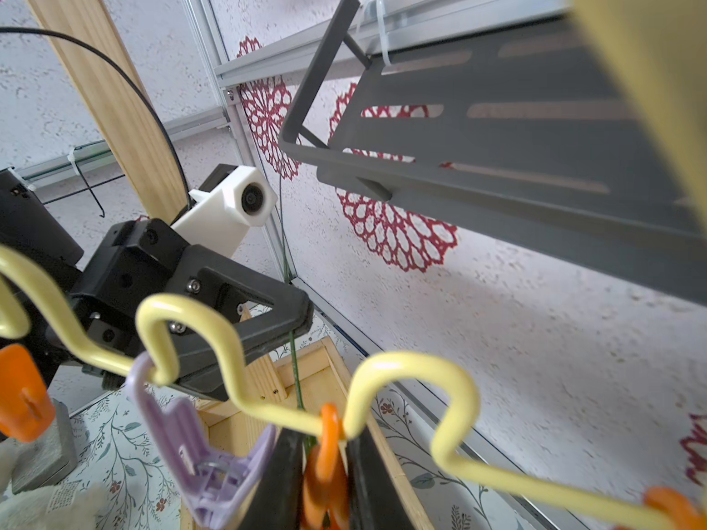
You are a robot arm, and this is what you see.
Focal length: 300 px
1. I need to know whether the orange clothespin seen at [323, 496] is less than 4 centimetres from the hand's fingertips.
yes
